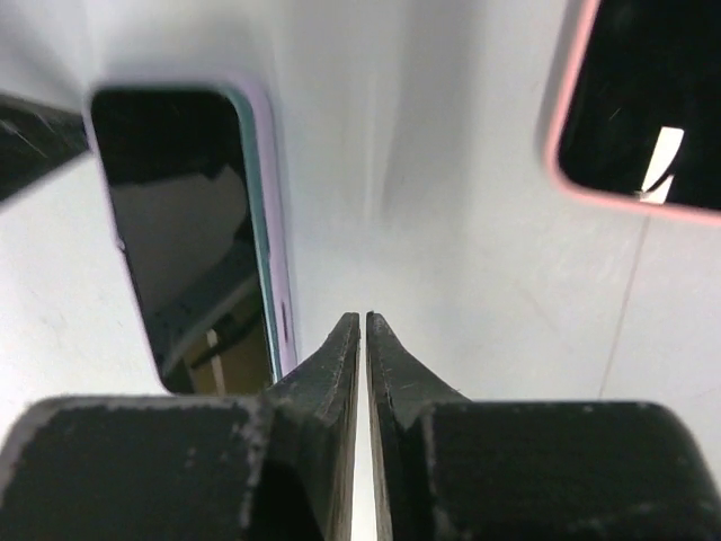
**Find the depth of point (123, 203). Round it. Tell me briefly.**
Around 0.18 metres.

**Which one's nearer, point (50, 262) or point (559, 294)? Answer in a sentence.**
That's point (559, 294).

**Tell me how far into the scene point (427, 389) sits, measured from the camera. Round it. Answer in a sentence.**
It's roughly 0.08 metres from the lens.

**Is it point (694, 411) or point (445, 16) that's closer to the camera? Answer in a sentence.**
Point (445, 16) is nearer the lens.

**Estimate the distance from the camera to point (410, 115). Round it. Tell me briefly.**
About 0.15 metres.

